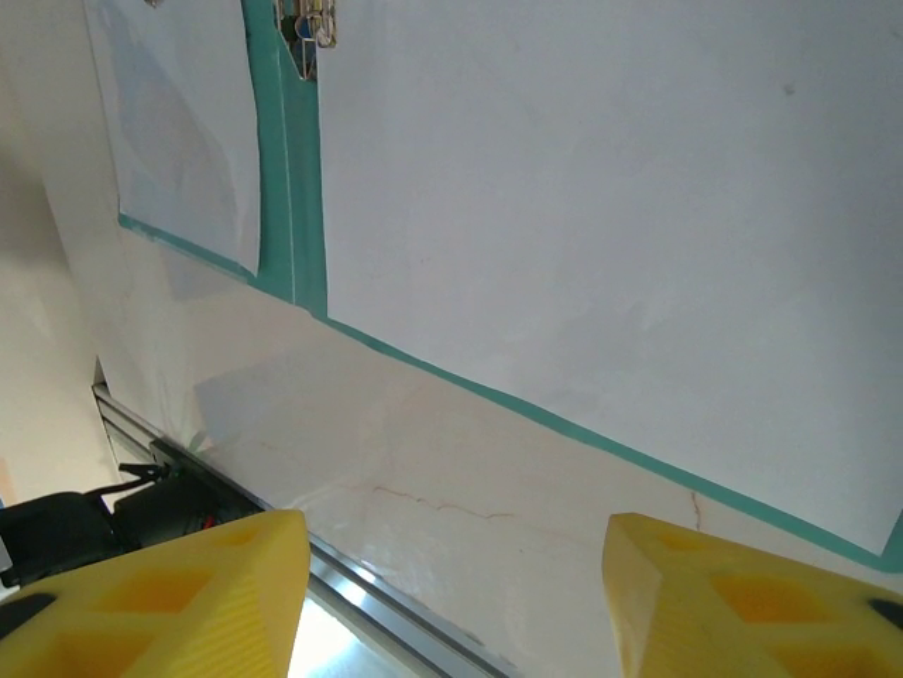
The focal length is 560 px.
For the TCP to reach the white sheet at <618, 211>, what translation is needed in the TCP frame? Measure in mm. Right 44 millimetres, up 35 millimetres and forward 83 millimetres
